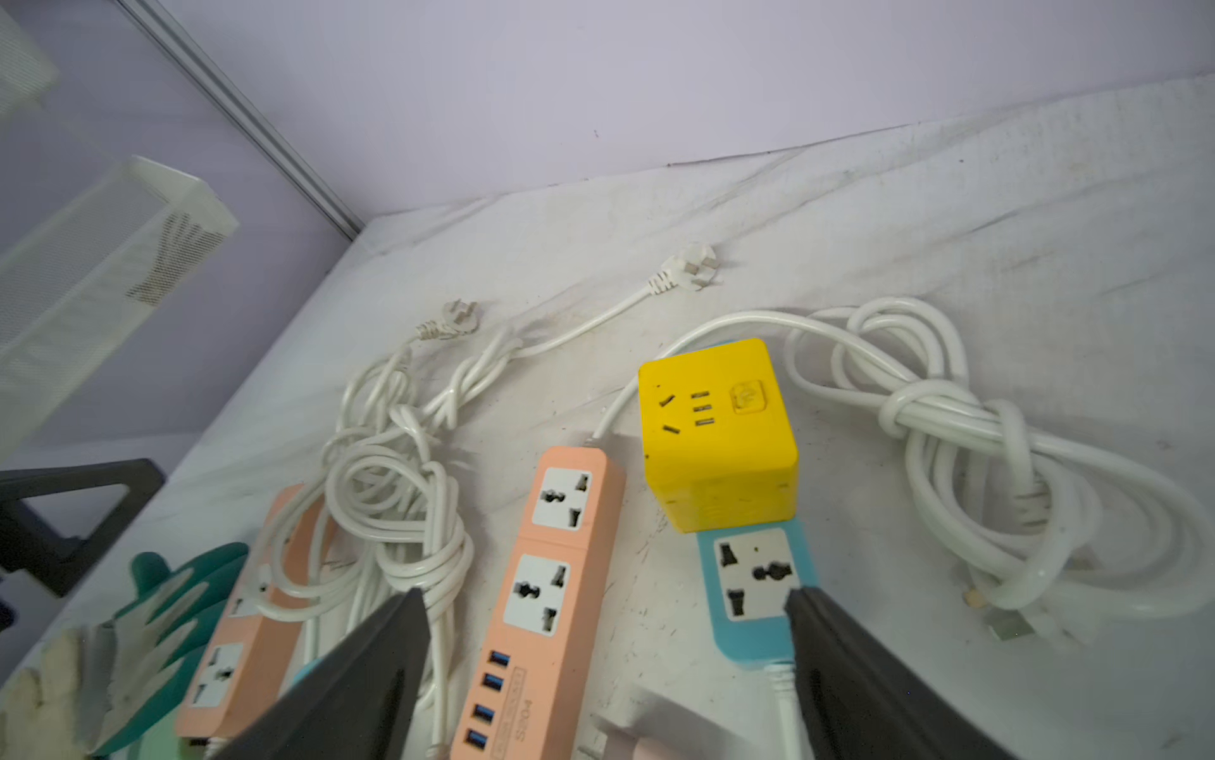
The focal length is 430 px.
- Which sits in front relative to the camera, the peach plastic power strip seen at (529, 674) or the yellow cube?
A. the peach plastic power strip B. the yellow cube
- B
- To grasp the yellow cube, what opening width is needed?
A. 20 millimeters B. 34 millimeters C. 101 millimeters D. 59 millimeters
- D
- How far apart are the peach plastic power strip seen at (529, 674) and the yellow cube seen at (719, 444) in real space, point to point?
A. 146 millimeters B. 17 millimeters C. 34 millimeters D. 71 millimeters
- A
